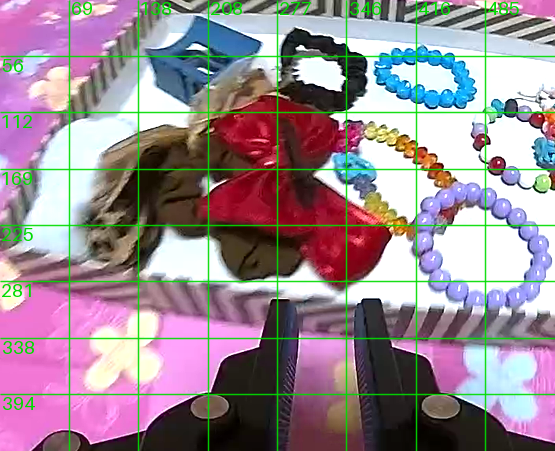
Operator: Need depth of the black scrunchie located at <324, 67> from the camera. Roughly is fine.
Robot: About 308 millimetres from the camera.
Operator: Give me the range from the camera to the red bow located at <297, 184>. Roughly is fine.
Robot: Estimated at 209 millimetres.
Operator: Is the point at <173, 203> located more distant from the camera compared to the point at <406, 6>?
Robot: No.
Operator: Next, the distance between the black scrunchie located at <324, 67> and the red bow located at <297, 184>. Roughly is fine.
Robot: Approximately 134 millimetres.
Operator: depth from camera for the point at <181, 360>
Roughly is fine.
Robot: Close to 200 millimetres.
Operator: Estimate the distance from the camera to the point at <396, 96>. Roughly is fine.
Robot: Roughly 287 millimetres from the viewpoint.
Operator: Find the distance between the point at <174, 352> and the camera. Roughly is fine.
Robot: That's 203 millimetres.
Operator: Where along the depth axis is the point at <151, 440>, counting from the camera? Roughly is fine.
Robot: 74 millimetres or so.
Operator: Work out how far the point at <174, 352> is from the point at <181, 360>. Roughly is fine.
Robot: Approximately 5 millimetres.
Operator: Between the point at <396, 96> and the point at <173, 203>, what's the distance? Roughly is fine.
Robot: Roughly 155 millimetres in a straight line.
